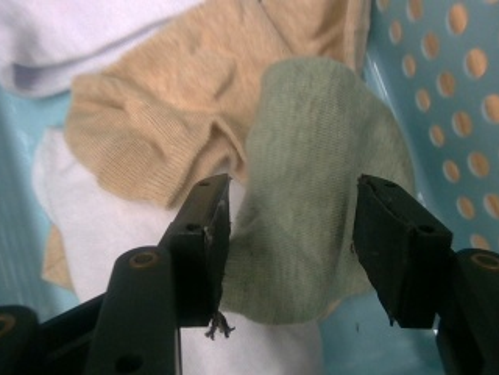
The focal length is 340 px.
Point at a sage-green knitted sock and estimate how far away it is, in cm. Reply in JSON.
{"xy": [325, 138], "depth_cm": 10.1}
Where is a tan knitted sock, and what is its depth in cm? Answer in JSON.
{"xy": [159, 117], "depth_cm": 13.6}
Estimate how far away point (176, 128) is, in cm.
13.1
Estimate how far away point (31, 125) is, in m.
0.155
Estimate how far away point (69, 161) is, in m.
0.137
